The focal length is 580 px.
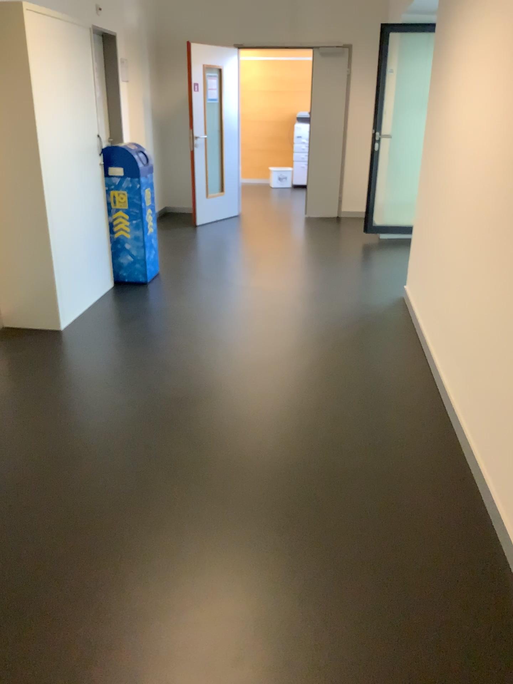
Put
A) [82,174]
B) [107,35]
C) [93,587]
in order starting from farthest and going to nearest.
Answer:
[107,35] → [82,174] → [93,587]

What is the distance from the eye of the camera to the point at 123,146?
15.0 ft

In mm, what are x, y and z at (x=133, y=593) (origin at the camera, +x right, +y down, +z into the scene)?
(-370, 787, 1758)

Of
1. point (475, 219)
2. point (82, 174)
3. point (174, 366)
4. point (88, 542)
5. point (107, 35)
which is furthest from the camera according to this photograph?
point (107, 35)

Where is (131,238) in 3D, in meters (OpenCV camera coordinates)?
(-0.98, -0.76, 4.56)

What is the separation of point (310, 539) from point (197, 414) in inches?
38.6

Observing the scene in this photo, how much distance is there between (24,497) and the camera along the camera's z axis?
7.15 ft

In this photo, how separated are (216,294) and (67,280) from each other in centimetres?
115

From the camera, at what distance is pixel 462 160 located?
2777 mm

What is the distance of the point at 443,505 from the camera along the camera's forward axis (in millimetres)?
2160

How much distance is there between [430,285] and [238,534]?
2.11 m

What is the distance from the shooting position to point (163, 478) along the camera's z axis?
7.54 feet

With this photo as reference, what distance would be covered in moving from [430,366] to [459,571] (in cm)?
156

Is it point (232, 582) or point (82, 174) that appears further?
point (82, 174)

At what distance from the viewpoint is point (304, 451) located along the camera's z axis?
2492 millimetres

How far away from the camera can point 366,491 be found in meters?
2.23

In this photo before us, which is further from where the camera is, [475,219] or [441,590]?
[475,219]

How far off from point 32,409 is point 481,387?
2061 millimetres

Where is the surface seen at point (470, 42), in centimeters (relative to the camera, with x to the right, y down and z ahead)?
(105, -143, 283)

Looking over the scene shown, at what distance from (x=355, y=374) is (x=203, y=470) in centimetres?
118

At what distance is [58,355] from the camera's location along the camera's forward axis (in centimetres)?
340

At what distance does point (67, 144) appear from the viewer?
12.2 ft

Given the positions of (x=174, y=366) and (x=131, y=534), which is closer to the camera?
(x=131, y=534)
